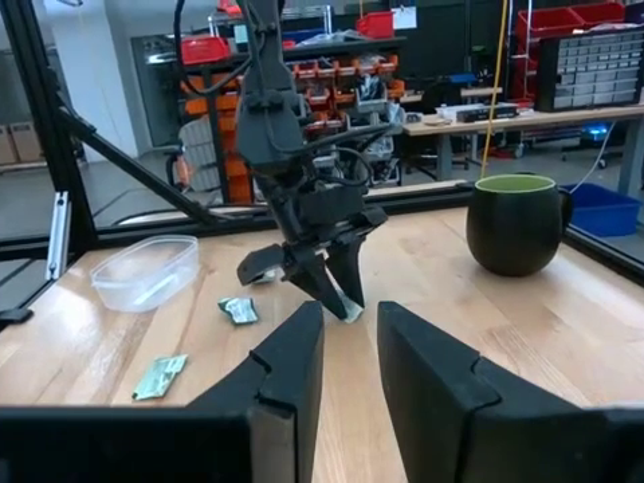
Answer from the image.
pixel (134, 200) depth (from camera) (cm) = 376
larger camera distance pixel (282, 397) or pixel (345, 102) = pixel (345, 102)
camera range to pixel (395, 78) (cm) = 246
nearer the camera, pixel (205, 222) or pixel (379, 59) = pixel (205, 222)
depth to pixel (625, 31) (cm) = 251
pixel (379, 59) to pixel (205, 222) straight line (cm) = 187
